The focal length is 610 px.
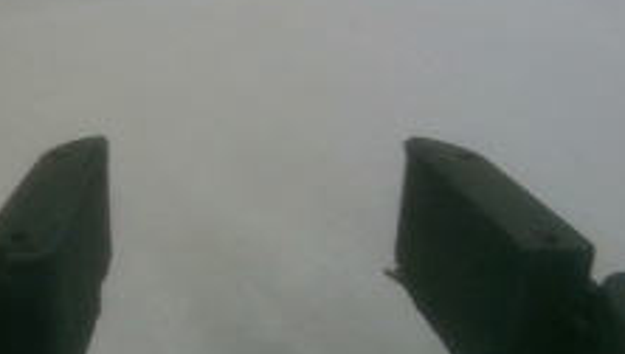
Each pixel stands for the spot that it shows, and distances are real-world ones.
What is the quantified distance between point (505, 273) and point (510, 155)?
0.402 feet

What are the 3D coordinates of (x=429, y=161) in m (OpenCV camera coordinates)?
(0.017, -0.002, 0.094)

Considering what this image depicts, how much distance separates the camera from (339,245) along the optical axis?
0.557 ft

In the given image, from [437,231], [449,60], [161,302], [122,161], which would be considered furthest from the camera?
[449,60]

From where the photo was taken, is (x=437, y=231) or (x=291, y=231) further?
(x=291, y=231)

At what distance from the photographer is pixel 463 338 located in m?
0.087

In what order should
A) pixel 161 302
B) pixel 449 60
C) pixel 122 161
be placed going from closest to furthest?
pixel 161 302 < pixel 122 161 < pixel 449 60

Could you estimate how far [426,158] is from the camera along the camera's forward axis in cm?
9.5

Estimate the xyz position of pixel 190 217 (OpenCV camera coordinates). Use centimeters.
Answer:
(-3.5, 1.2, 17.2)

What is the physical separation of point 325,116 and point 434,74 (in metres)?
0.042

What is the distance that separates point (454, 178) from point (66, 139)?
0.140 metres

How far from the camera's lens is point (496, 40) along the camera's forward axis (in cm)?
22.8

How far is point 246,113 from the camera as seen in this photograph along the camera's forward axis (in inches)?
7.88

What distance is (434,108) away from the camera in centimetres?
20.5

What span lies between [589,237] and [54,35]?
19.0 cm

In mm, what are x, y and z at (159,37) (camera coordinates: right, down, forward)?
(-58, -52, 222)

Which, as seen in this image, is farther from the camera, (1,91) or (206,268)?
(1,91)

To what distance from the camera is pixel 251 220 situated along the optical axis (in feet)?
0.568

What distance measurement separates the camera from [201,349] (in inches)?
5.83

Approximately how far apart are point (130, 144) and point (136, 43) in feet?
0.170

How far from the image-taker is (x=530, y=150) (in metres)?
0.196

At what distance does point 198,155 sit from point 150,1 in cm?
8.6

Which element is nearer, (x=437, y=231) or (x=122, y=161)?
(x=437, y=231)
